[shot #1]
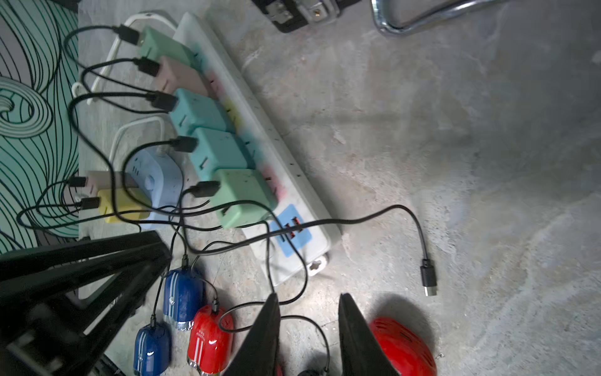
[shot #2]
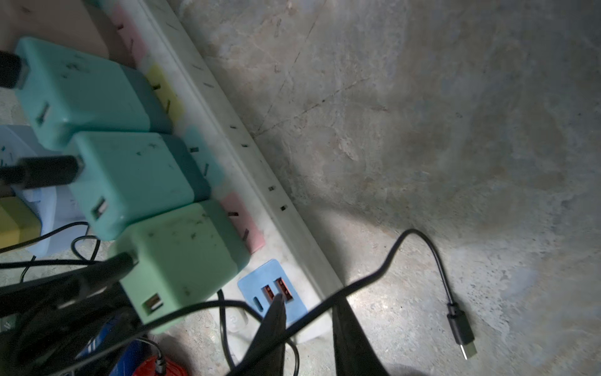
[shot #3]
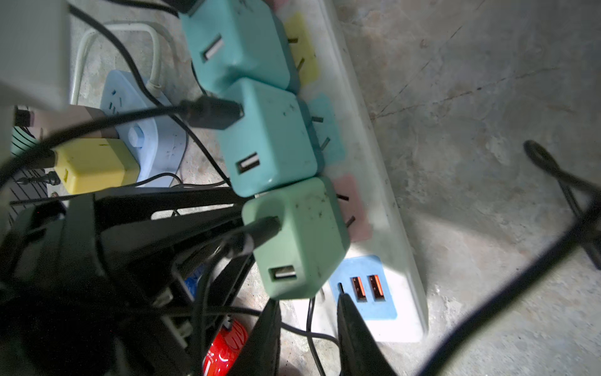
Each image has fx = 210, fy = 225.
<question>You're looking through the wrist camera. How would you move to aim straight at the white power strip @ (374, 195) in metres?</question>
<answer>right by 0.034; up by 0.035</answer>
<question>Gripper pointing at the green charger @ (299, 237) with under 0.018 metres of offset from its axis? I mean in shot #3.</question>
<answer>no</answer>
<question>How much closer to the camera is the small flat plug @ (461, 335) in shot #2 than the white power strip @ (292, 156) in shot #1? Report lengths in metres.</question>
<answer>0.100</answer>
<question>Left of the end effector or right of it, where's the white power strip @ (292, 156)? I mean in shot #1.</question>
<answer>left</answer>
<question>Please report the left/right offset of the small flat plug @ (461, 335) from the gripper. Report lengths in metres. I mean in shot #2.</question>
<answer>right by 0.087</answer>
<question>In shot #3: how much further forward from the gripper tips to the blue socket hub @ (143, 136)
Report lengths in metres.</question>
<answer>0.124</answer>
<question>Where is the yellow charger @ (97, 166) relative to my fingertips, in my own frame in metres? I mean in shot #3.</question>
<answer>left by 0.173; up by 0.024; forward by 0.098</answer>
